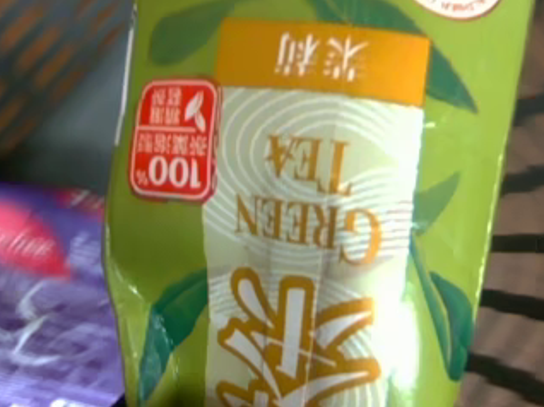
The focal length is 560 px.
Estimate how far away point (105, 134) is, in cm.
31.7
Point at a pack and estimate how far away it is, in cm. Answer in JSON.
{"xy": [9, 332], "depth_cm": 25.6}
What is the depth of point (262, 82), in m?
0.065
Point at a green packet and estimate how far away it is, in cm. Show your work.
Pixel: (332, 24)
Edge pixels: (111, 184), (488, 234)
Size in pixels = sqrt((488 - 111)**2 + (234 - 184)**2) = 380 px
True size ~ 4.8 cm
Distance from the camera = focal length * true size / size in pixels = 560 * 4.8 / 380 = 7.1 cm
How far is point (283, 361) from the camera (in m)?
0.066
